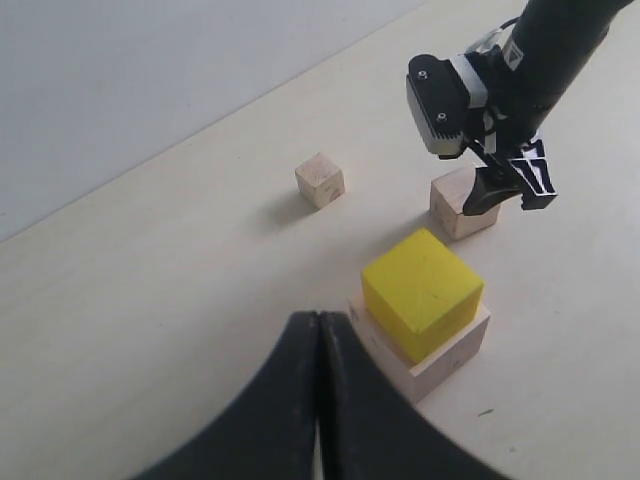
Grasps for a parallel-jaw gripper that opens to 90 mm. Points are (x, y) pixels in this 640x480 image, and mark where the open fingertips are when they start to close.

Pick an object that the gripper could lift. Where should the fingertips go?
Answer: [[286, 182], [357, 194]]

